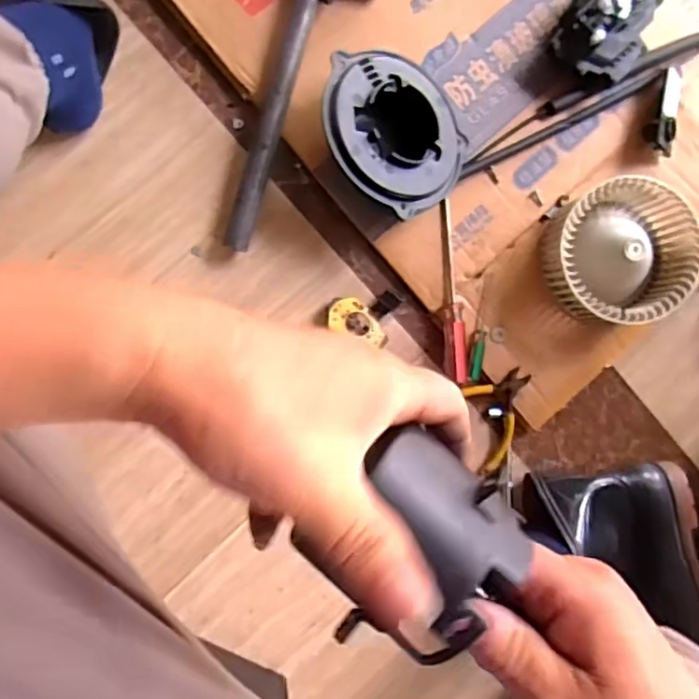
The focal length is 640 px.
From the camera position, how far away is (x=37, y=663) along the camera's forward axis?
25.9cm

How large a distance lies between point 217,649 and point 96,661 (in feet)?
1.479

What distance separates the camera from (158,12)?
64.1 centimetres

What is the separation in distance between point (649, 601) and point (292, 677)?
1.279 ft

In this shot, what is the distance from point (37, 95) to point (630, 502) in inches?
25.94

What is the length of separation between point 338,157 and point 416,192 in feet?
0.265

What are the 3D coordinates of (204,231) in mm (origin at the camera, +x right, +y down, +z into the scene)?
(-150, -122, 655)

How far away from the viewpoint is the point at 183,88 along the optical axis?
654mm

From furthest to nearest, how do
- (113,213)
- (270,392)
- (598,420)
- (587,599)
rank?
(598,420), (113,213), (587,599), (270,392)

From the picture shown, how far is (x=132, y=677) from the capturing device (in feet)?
0.921

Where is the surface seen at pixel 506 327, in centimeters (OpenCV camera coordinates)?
(17.5, -2.4, 70.6)

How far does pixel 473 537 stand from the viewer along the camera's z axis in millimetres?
232

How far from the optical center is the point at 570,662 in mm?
236

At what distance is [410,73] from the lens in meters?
0.619

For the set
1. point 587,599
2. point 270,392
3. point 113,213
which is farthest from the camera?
point 113,213

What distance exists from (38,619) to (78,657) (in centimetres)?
2.5

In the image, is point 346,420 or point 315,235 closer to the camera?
point 346,420

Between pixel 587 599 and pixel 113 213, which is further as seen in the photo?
pixel 113 213

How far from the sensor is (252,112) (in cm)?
65.4

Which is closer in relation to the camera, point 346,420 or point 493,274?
point 346,420

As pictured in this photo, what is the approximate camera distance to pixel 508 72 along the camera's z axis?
2.241 ft

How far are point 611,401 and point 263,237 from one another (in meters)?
0.434

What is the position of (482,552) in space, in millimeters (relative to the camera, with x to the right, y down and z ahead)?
(48, 73, 229)
